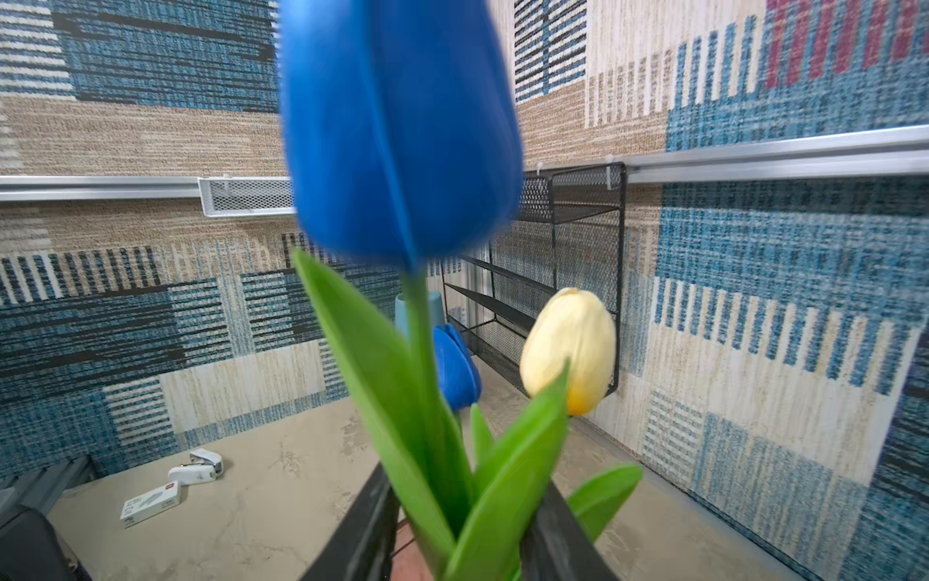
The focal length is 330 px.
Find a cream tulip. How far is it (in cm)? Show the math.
Location: (572, 331)
Edge pixels: (530, 331), (612, 367)
Size in the image = sqrt((612 - 530)^2 + (367 - 331)^2) = 90 px
Physical size ≈ 3.2 cm
Distance = focal length * physical size / size in the image = 330 * 3.2 / 90 = 11.7 cm
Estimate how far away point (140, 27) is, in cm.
46.4
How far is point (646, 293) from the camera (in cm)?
45.4
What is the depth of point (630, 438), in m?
0.503
